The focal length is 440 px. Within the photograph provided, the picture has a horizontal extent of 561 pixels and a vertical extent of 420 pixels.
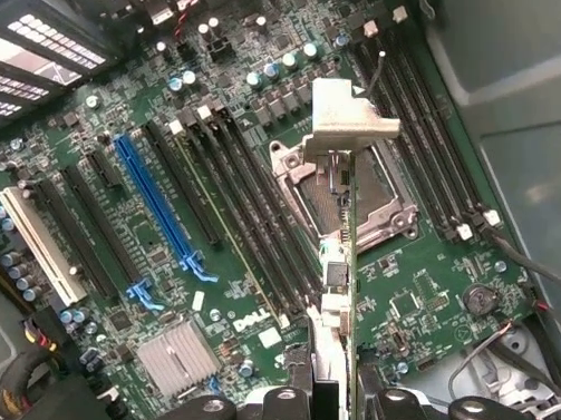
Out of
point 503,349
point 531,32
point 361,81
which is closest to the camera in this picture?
point 531,32

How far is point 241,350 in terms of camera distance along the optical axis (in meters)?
0.311

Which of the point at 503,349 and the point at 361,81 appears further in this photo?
the point at 503,349

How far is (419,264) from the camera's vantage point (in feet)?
0.991

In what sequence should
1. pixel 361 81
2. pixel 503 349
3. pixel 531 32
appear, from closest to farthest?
pixel 531 32 → pixel 361 81 → pixel 503 349

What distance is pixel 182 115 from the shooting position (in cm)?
29.5

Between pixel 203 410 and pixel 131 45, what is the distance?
0.259 m

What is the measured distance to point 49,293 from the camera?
312 mm

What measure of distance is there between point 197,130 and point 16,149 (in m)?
0.124

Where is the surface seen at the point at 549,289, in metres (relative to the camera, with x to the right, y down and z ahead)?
(0.182, 0.054, 0.283)

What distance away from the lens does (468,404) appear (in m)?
0.102

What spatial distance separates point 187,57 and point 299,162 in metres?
0.099

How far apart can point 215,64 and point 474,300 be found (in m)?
0.239

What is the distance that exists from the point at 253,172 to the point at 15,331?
7.53 inches

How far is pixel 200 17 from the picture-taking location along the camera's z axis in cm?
28.9

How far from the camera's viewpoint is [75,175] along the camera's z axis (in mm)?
299

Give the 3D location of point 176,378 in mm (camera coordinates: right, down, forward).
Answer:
(-72, 117, 302)

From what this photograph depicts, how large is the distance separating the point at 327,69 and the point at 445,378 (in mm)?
240

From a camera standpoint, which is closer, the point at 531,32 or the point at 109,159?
the point at 531,32

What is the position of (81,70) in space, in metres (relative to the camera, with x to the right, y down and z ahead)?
(-0.122, -0.086, 0.282)

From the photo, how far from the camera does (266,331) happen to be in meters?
0.308

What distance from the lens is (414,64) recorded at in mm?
287
